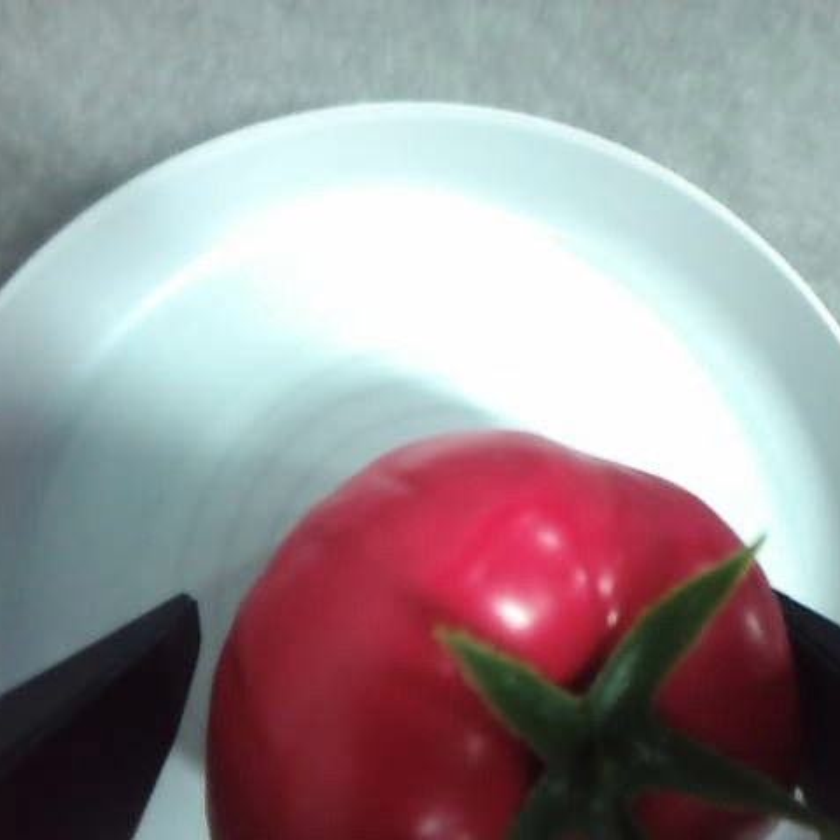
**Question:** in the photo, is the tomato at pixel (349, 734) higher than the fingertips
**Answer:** No.

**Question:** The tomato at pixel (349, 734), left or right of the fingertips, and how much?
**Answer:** 13 mm to the left, approximately.

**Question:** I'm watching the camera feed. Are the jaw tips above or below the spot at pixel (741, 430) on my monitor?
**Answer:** In the shot, the jaw tips are below the spot at pixel (741, 430).

